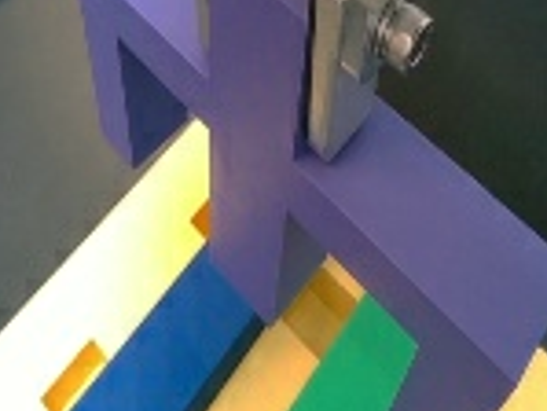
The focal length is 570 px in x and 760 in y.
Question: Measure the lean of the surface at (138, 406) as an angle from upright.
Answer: 90°

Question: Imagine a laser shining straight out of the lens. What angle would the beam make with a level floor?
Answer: 58°

